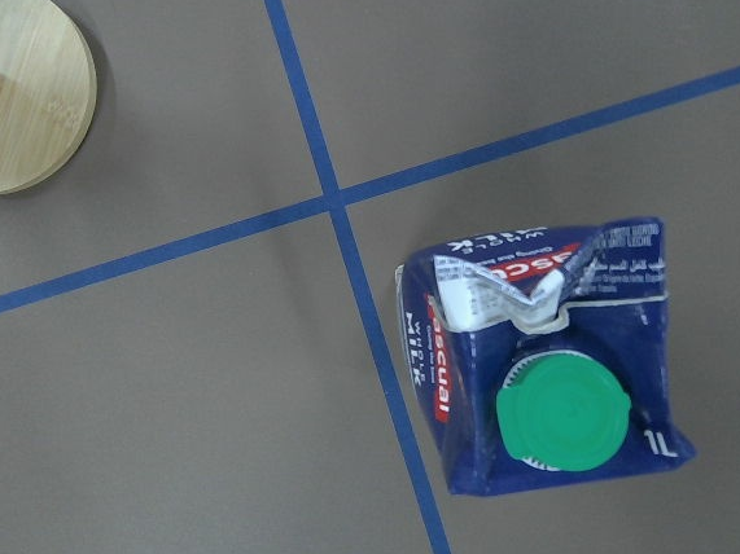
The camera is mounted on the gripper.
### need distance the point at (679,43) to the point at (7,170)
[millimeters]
Roughly 403 millimeters in a straight line.

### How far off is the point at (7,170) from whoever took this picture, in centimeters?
I'd say 35.1 centimeters.

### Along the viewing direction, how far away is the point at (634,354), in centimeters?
Close to 16.5 centimeters.

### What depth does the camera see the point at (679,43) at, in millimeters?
It's roughly 354 millimeters from the lens.

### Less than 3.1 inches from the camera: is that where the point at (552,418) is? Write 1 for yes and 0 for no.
0

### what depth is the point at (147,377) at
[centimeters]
It's 36.2 centimeters away.

